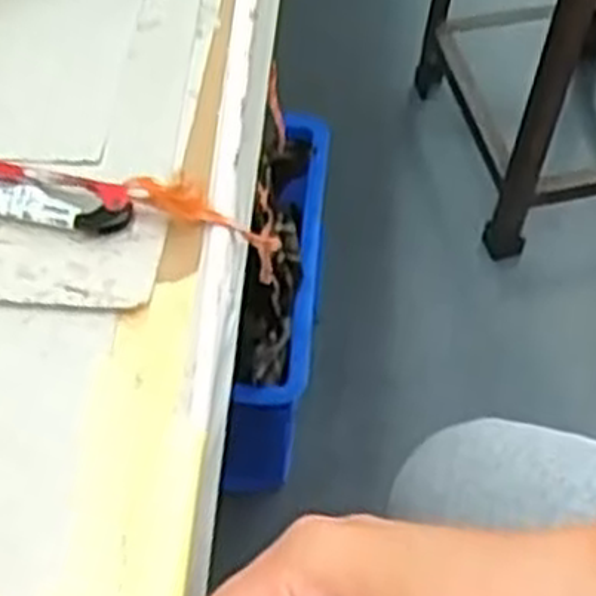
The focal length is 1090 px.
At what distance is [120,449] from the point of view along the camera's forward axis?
1.088ft

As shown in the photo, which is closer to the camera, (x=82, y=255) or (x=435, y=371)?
(x=82, y=255)

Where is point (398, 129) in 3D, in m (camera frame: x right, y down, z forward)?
(0.131, -0.220, 1.417)

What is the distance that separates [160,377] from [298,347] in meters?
0.639

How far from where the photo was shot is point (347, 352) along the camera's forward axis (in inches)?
48.81

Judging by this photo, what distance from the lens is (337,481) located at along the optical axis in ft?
3.733

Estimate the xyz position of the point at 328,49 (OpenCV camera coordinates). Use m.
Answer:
(0.042, -0.345, 1.501)

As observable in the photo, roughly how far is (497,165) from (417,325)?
0.210 m

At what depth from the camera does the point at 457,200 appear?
1.388m

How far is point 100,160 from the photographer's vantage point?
403 millimetres

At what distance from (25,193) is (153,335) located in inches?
2.85

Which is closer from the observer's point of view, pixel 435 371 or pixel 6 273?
pixel 6 273

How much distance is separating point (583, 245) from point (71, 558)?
3.602 ft

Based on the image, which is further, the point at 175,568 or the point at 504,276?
the point at 504,276

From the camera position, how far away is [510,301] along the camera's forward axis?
4.352 feet

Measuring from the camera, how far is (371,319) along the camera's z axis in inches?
50.07

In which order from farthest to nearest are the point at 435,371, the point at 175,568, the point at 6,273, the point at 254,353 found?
the point at 435,371
the point at 254,353
the point at 6,273
the point at 175,568

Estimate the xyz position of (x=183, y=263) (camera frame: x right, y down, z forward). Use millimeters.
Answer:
(-39, -12, 376)

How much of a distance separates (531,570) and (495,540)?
1.4 cm

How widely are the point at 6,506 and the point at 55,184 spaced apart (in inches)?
4.75

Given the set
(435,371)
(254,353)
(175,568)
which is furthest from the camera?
(435,371)

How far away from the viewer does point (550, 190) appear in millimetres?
1214

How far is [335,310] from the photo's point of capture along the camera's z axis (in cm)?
125.9
